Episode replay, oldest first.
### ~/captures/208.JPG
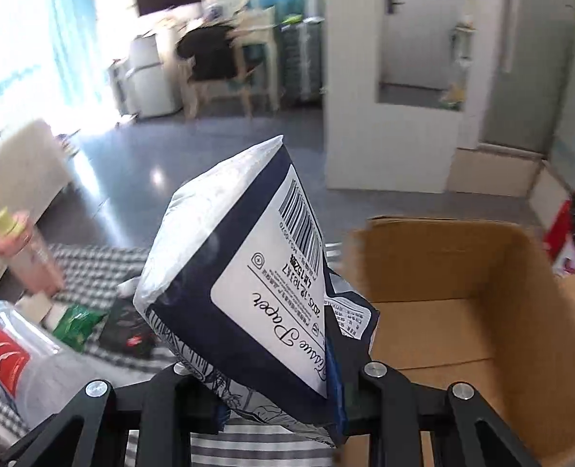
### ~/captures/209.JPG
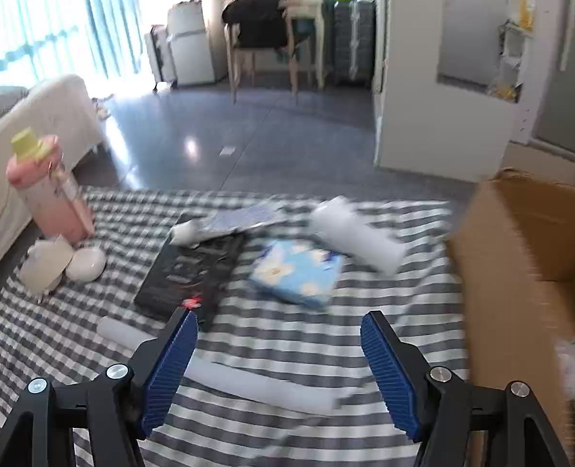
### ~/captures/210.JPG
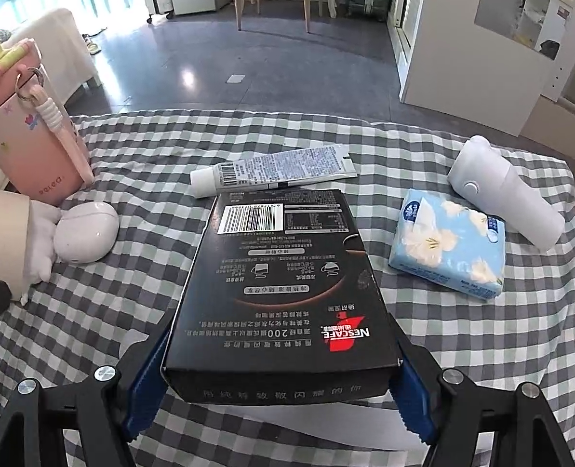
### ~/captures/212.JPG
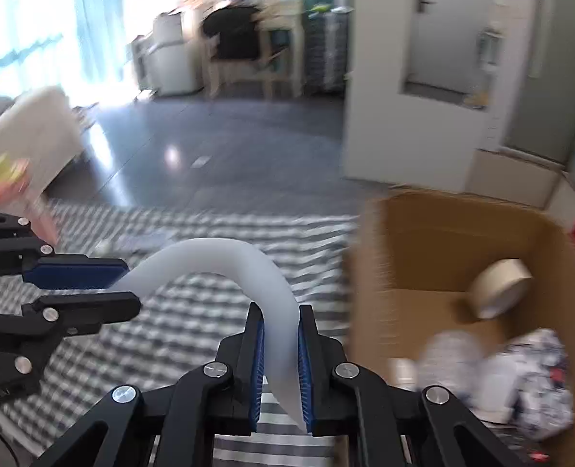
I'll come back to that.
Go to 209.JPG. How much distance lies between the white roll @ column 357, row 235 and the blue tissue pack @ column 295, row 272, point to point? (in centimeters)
Around 6.8 cm, point to point.
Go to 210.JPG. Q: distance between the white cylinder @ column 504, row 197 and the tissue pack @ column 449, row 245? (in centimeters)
roughly 6.4 cm
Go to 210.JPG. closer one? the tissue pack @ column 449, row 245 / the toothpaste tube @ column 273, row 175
That would be the tissue pack.
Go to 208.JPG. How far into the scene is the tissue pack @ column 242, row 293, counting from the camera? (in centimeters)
Estimated at 6.5 cm.
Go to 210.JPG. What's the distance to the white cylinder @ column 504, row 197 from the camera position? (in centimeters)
Looks like 16.3 cm.
